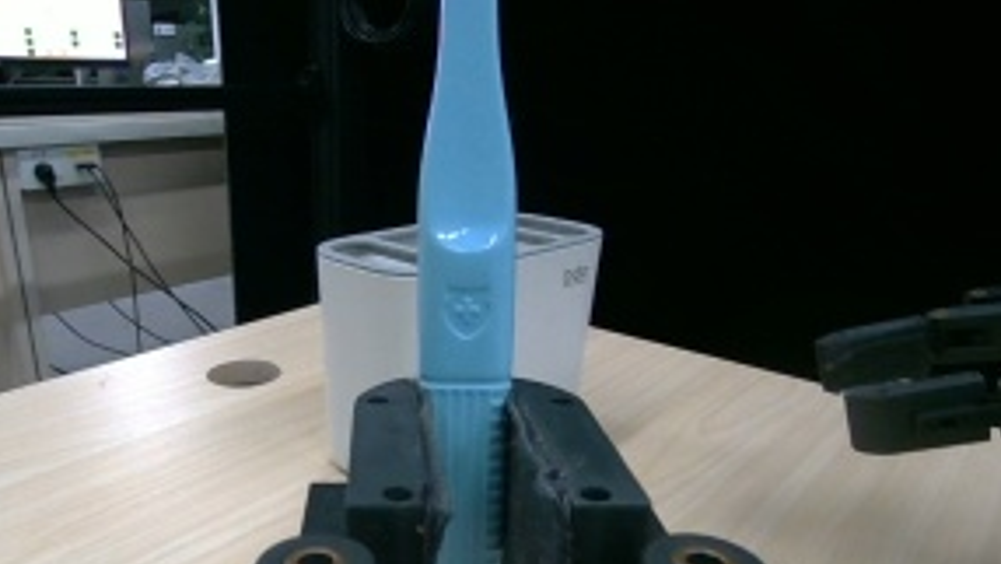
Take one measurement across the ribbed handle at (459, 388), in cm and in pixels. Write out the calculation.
True size: about 1.0 cm
Edges: (425, 388), (509, 388)
Apparent size = 509 - 425 = 84 px
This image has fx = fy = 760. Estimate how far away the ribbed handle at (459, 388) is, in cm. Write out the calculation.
Distance from the camera = focal length * true size / apparent size = 760 * 1.0 / 84 = 9.0 cm
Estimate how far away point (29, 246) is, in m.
1.504
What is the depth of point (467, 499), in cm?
9.9
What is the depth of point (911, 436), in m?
0.255
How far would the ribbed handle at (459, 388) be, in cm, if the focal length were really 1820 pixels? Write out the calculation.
Distance from the camera = focal length * true size / apparent size = 1820 * 1.0 / 84 = 21.7 cm
